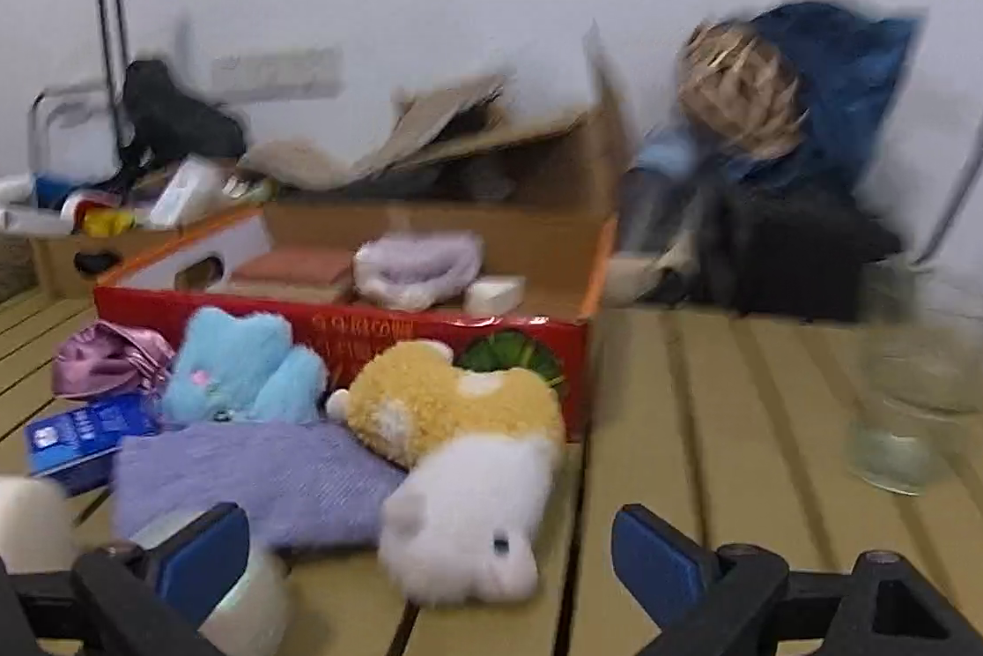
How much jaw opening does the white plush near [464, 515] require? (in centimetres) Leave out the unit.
6.0
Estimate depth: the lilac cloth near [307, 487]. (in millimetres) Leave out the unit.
268
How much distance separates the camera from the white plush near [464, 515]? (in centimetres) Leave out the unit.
23.4
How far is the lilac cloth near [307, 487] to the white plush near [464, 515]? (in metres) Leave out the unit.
0.072
